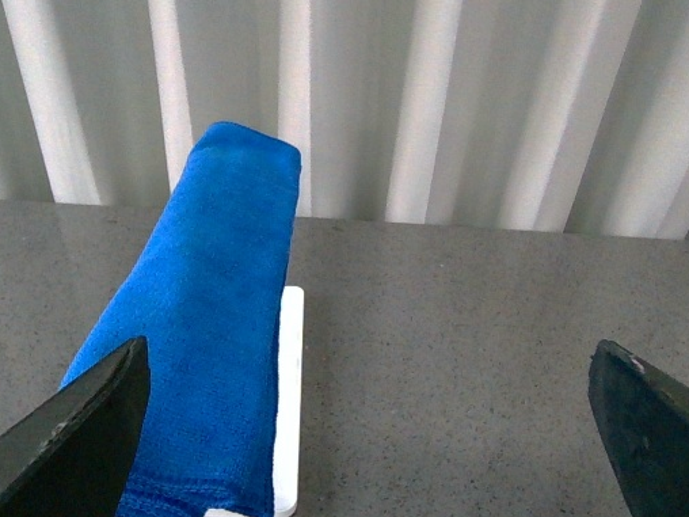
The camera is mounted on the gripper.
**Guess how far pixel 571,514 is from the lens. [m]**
0.379

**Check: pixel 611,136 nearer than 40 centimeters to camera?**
No.

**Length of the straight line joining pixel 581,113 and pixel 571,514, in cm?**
43.6

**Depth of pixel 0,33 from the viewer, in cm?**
59.0

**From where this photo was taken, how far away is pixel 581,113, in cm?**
62.6

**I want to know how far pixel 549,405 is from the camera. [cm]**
46.3

